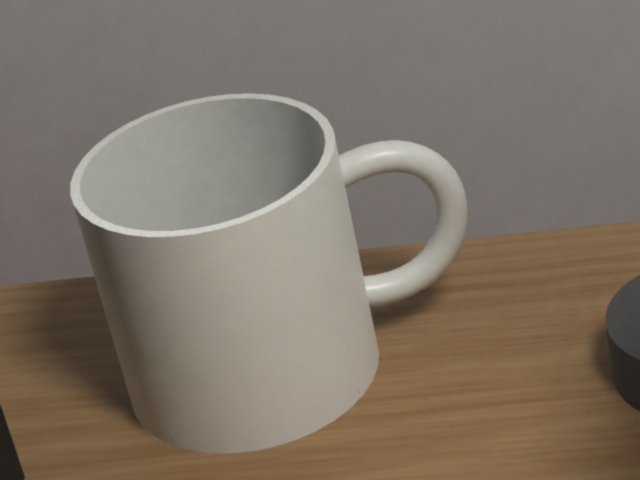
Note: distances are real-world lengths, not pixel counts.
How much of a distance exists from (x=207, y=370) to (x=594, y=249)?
0.493ft

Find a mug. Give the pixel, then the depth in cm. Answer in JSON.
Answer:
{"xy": [251, 285], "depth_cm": 57.8}

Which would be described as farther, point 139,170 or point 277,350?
point 139,170

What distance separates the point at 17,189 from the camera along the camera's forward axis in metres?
1.047

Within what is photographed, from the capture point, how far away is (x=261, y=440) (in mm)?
607

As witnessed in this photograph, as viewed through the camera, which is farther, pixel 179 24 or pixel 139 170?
pixel 179 24

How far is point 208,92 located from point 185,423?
1.366 feet

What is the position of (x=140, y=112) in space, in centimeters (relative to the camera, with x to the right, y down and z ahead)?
(-9.2, -6.5, 101.4)

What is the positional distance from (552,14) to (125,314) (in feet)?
1.395

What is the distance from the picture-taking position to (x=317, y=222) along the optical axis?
1.917 feet

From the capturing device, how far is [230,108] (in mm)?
633

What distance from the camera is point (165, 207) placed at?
0.647 meters

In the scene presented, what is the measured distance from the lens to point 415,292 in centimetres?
63.3

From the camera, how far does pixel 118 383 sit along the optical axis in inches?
25.67

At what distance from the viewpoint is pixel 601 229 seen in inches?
26.62

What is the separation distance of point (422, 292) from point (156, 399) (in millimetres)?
105

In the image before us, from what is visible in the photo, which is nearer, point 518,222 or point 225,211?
point 225,211

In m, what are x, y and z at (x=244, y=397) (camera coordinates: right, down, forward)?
(-0.023, 0.047, 0.598)
